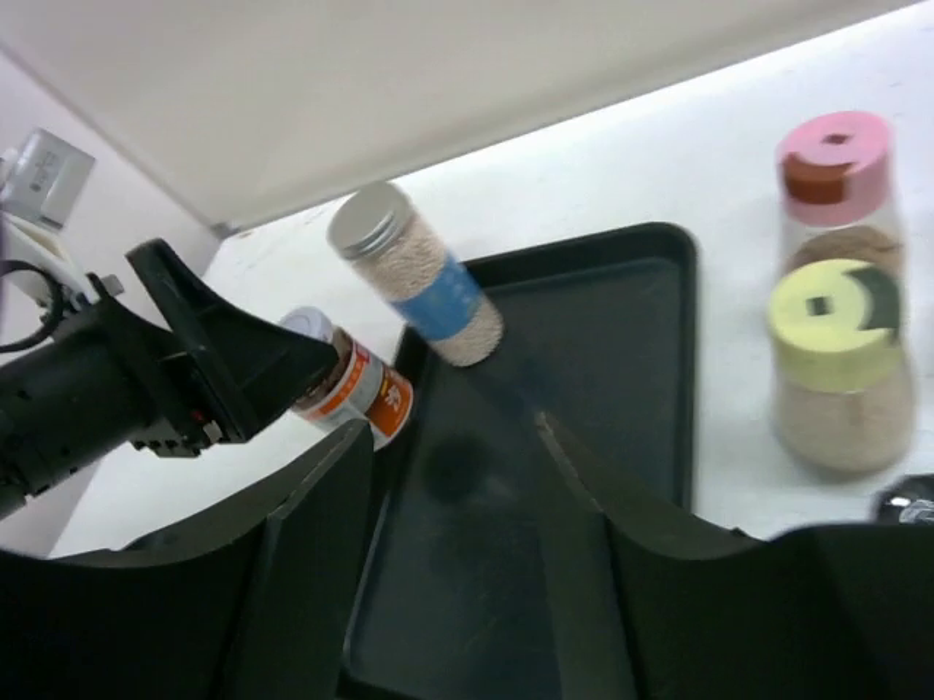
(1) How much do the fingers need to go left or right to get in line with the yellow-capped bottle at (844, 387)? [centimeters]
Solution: 15.7 to the right
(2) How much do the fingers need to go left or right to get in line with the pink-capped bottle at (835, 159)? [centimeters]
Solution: 17.5 to the right
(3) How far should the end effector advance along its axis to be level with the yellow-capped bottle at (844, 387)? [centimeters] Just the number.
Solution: 5.6
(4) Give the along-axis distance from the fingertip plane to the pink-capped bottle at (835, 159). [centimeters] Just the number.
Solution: 15.6
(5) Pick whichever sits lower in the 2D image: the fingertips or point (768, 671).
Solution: point (768, 671)
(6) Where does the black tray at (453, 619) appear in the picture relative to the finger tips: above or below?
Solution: below
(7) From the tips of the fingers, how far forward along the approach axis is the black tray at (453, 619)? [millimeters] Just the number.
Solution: 22
